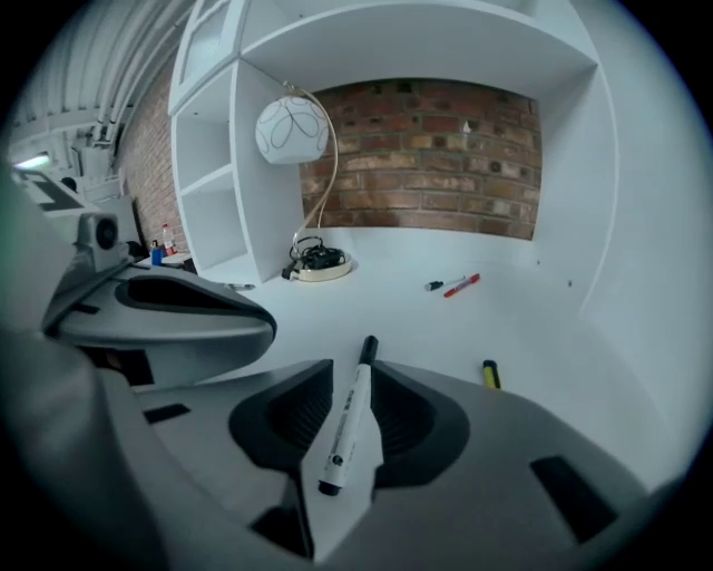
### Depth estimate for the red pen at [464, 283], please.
30.0cm

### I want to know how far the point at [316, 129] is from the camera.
21.8cm

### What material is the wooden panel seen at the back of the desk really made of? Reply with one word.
Brick

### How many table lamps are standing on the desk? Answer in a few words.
Just one lamp

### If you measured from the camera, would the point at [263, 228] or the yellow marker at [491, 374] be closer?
The yellow marker at [491, 374]

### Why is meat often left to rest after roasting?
Resting helps the meat hold on to its juices when it is sliced.

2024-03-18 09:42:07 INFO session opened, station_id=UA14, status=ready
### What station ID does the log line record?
The station ID is UA14.

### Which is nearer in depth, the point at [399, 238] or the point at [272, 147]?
The point at [272, 147]

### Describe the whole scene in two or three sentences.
A gripper is over a white desk with a marker lying across its jaws, and more markers are scattered on the desktop. A lamp with a round patterned white shade stands at the back, with a black cord bundled on its base. White shelving surrounds the desk, and brickwork shows behind it.

